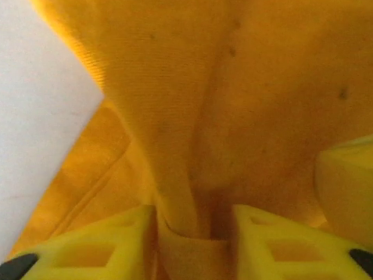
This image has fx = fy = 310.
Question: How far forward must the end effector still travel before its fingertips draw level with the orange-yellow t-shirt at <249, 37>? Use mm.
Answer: 26 millimeters

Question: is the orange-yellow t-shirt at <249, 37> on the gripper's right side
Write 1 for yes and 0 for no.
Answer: 1

